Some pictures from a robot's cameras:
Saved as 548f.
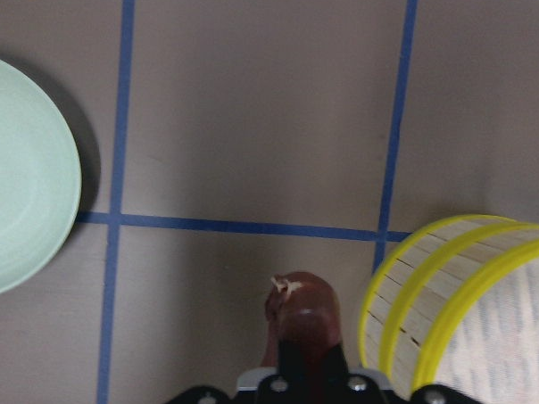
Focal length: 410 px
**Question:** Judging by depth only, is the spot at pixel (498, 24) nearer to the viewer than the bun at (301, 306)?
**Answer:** No.

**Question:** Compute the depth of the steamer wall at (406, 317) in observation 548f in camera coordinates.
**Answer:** 12.4 inches.

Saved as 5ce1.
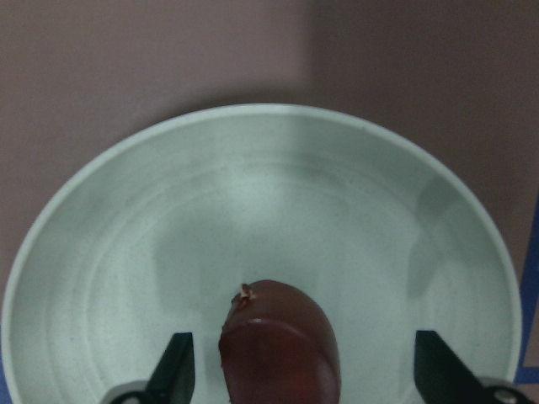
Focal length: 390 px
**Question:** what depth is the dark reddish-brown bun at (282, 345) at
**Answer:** 5.2 inches.

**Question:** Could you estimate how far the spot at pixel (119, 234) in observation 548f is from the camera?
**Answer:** 14.3 inches.

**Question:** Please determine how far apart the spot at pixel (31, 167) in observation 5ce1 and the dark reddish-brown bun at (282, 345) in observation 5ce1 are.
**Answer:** 4.7 inches.

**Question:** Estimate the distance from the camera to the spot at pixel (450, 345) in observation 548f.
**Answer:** 12.3 inches.

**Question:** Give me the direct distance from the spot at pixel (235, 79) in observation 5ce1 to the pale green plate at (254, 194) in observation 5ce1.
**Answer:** 1.8 inches.

